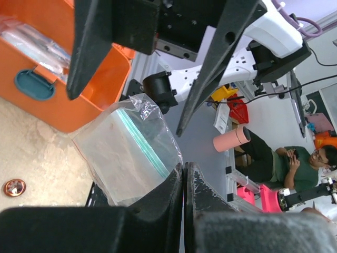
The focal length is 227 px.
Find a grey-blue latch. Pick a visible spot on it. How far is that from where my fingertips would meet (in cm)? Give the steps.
Where the fingertips would meet: pixel (188, 167), depth ≈ 14.8 cm
Grey-blue latch: pixel (34, 85), depth ≈ 31.1 cm
Forward = object depth − fingertip depth = 31.1 − 14.8 = 16.3 cm
Right of the fingertips ≈ -22.3 cm
Down from the fingertips ≈ -8.5 cm
Straight-line distance = √(forward² + right² + down²) = √(16.3² + (-22.3)² + (-8.5)²) = 28.9 cm
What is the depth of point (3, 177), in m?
0.334
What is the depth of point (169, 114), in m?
0.725
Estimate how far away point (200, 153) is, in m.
0.793
